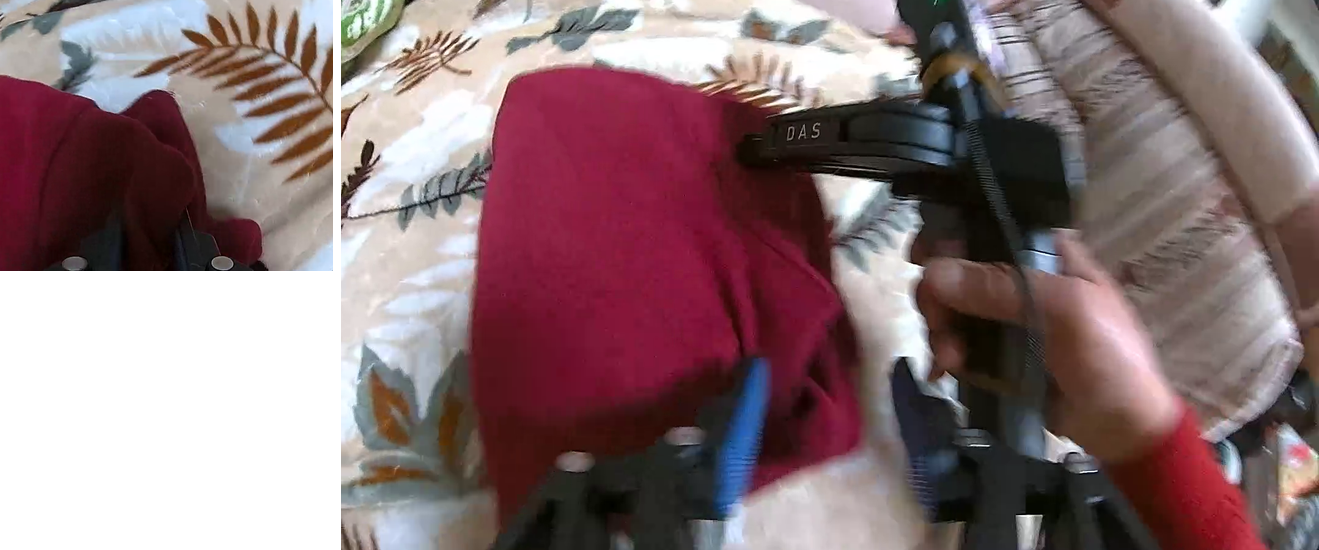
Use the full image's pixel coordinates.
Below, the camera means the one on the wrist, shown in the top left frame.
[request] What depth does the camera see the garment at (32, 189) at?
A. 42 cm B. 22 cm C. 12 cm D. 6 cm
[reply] C
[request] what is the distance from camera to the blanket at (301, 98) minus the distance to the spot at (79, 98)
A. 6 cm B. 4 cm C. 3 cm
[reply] B
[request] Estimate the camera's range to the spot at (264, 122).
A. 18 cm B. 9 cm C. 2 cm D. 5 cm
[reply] A
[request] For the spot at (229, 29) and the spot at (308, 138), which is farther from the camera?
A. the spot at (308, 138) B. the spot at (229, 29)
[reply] B
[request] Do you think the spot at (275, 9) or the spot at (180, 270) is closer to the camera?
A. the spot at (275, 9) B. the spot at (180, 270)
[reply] B
